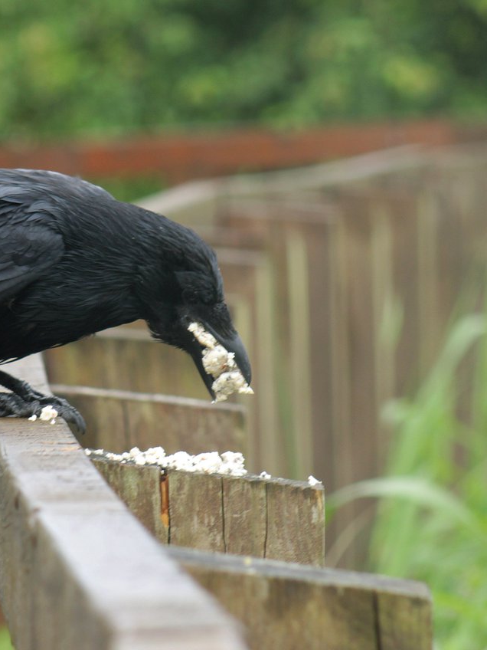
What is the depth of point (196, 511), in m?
6.676
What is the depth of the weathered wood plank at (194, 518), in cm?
667.2
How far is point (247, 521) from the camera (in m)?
6.663
